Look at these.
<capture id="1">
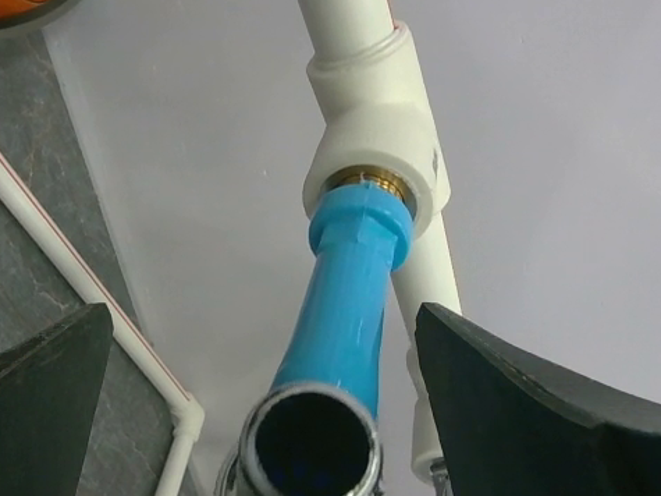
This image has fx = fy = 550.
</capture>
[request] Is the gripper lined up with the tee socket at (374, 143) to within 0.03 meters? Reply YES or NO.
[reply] NO
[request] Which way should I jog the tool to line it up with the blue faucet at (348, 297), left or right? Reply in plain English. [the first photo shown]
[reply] For alignment with the blue faucet at (348, 297), the direction of travel is right.
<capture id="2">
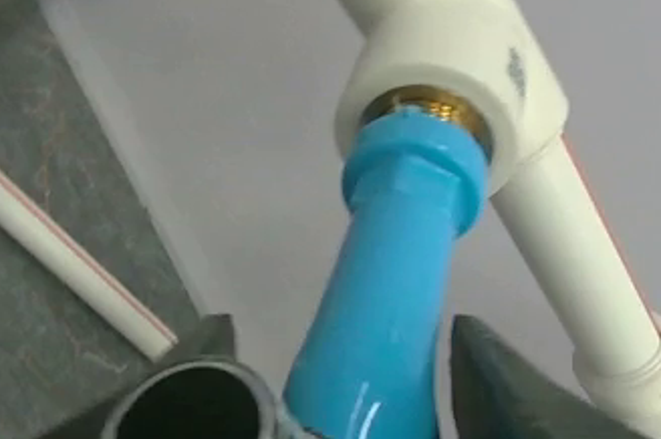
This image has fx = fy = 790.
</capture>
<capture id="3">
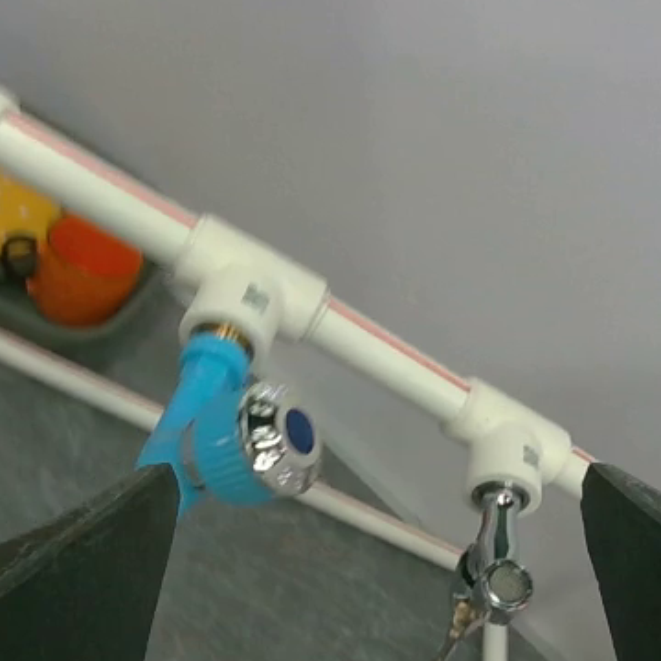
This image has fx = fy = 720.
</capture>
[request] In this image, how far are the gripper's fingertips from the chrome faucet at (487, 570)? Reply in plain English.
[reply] The chrome faucet at (487, 570) is located 0.155 meters from the end effector's fingertips.
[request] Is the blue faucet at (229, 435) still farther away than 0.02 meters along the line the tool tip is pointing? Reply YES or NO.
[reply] YES
